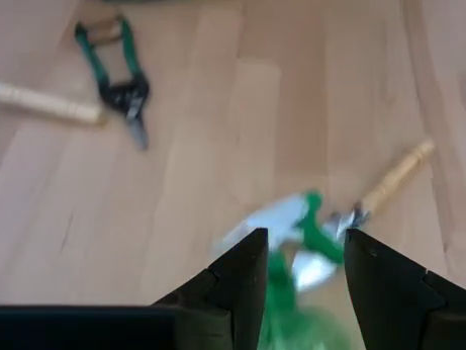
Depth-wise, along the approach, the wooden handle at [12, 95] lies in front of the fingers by 206 millimeters.
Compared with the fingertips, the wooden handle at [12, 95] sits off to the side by 249 millimeters to the left.
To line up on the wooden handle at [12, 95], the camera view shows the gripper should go up.
